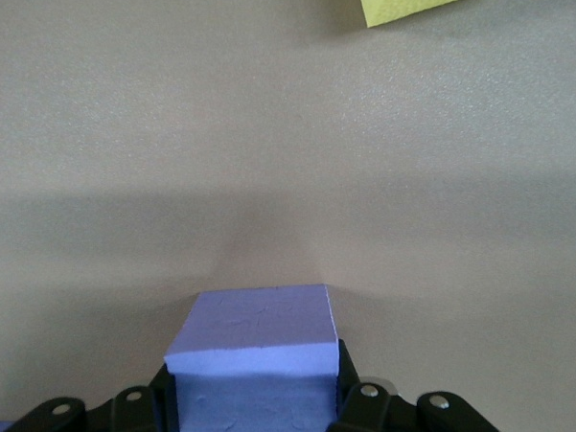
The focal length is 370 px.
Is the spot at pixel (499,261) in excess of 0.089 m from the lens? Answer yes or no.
yes
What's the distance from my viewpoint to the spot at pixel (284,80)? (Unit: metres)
Looks like 0.162 m.
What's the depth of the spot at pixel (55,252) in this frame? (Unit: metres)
About 0.176 m.
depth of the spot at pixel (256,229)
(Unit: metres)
Maybe 0.173 m.
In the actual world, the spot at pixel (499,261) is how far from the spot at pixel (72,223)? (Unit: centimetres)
20.3 cm or so.
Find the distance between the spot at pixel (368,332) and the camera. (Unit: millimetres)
It's 180 mm away.
